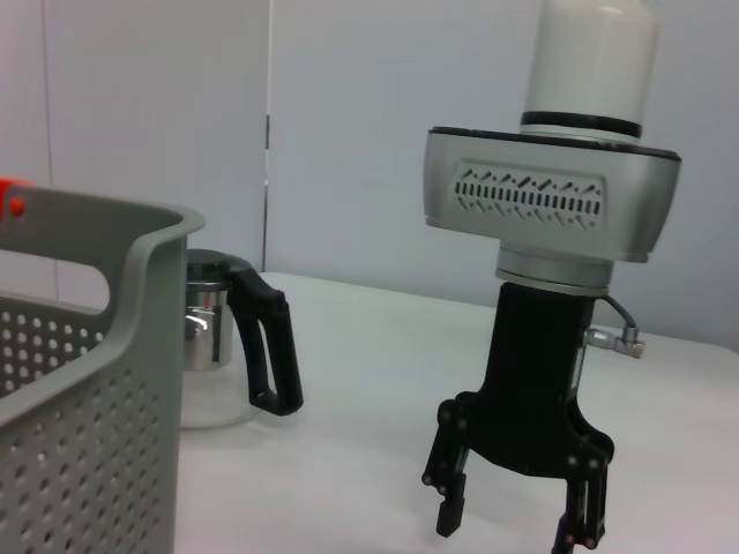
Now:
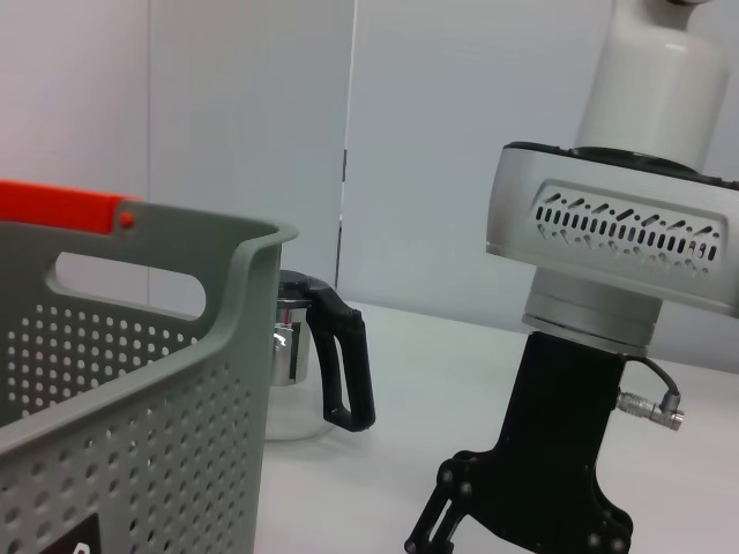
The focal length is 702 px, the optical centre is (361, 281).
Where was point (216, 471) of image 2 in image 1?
[123, 483]
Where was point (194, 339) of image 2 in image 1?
[99, 335]
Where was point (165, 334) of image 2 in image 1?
[67, 329]
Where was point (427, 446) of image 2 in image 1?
[357, 424]
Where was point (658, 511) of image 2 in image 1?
hidden
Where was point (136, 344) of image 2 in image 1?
[37, 340]
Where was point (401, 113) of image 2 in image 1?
[324, 77]
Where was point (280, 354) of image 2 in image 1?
[201, 339]
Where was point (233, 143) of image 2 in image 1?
[144, 113]
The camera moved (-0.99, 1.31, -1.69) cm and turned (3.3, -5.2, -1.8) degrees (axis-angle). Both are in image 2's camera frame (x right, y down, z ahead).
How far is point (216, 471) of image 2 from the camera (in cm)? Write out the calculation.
Same point in image 1: (123, 483)
Lens distortion: small
Corrected for the turn = (123, 483) rotated by (-3.3, 5.2, 1.8) degrees = (182, 515)
Parallax in y = 515 - 471 = 44 px
Pixels from centre = 515 - 281 = 234 px
Depth = (focal length * move down - pixels from centre * move ahead) / parallax = (702 * 1.31 - 234 * (-1.69)) / 44 = (919.62 - (-395.46)) / 44 = 1315.08 / 44 = 29.9 cm
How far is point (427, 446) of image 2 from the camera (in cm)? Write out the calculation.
Same point in image 1: (357, 424)
Lens distortion: small
Corrected for the turn = (357, 424) rotated by (-3.3, 5.2, 1.8) degrees = (416, 468)
Parallax in y = 468 - 446 = 22 px
Pixels from centre = 468 - 281 = 187 px
Depth = (focal length * move down - pixels from centre * move ahead) / parallax = (702 * 1.31 - 187 * (-1.69)) / 22 = (919.62 - (-316.03)) / 22 = 1235.65 / 22 = 56.2 cm
